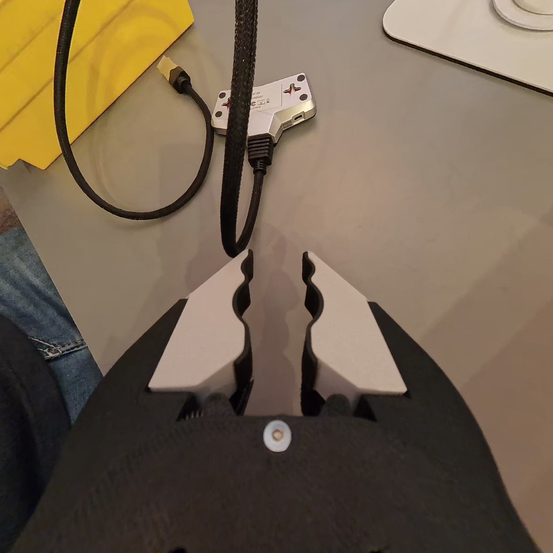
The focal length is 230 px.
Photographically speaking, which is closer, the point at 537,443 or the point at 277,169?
the point at 537,443

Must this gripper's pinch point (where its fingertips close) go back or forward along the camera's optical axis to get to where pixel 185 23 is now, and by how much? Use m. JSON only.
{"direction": "forward", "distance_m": 0.131}

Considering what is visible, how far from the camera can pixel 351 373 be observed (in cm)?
6.7

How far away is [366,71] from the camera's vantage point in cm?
21.9

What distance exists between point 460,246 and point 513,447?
124 millimetres

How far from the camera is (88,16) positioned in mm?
226

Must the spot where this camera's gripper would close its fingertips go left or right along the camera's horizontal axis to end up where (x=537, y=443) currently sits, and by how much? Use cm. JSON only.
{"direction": "right", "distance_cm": 14.7}

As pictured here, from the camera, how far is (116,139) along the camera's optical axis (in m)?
0.27

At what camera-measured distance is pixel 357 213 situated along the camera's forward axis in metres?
0.19

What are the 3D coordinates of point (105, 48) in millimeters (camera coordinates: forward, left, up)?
(250, 184, 246)

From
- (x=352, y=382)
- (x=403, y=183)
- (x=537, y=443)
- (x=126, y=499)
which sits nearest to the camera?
(x=126, y=499)

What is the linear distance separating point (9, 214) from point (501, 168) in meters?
2.08

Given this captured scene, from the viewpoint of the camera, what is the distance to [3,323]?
23.7 centimetres

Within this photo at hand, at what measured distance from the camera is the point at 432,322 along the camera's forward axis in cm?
15.7

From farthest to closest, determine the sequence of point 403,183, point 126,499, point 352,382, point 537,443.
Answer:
1. point 403,183
2. point 537,443
3. point 352,382
4. point 126,499

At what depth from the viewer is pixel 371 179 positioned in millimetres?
192

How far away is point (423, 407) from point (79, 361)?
0.31 m

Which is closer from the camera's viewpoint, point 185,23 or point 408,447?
point 408,447

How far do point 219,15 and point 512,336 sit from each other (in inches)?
17.47

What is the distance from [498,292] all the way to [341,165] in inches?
5.83

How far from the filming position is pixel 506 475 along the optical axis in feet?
0.43

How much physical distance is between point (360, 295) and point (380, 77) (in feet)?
0.76

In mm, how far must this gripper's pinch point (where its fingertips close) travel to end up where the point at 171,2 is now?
336

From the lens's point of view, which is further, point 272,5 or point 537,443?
point 272,5

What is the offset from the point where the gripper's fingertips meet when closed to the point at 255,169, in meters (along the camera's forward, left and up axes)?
(0.052, 0.019, 0.080)

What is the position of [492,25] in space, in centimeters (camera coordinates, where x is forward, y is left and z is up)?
(19.8, -18.4, 21.4)

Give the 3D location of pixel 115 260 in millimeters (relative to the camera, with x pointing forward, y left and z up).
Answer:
(229, 159, 16)
